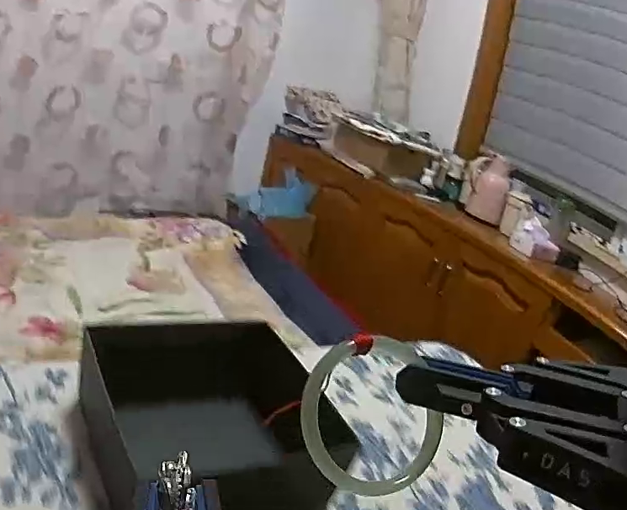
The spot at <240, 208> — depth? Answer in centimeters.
211 cm
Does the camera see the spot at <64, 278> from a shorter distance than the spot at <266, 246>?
yes
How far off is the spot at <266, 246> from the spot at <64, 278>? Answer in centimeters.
63 cm
